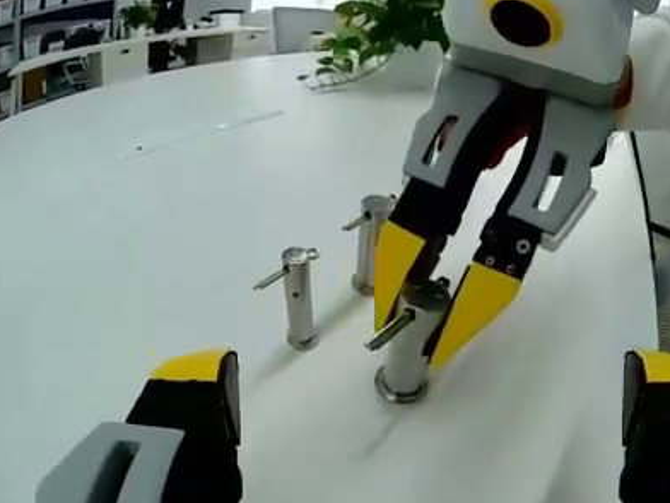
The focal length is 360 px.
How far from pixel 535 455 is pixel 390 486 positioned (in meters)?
0.075

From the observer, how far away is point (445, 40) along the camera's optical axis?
0.676 meters

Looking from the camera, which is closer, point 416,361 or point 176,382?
point 176,382

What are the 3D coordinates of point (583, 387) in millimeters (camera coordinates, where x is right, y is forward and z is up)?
(144, 172, -91)

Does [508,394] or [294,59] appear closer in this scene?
[508,394]

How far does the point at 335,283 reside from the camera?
255 millimetres

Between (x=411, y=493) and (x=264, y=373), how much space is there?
3.87 inches

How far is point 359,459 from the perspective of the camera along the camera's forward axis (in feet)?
0.504

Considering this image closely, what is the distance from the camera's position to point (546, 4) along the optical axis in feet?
0.256

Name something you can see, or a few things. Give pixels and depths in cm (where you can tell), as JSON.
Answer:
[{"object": "plant", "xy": [393, 5], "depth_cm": 68.4}, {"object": "cotter pin", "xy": [387, 329]}, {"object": "white table", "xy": [113, 226], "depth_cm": 29.0}]

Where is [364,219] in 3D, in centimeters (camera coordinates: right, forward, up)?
(1.7, 20.8, 1.8)

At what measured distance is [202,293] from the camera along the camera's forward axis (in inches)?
9.38

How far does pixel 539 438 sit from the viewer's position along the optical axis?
0.498 feet

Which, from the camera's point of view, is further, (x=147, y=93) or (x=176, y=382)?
(x=147, y=93)

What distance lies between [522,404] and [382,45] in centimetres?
74.8

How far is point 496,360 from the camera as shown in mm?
197

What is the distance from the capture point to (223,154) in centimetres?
42.3

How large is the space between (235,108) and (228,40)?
2738 millimetres
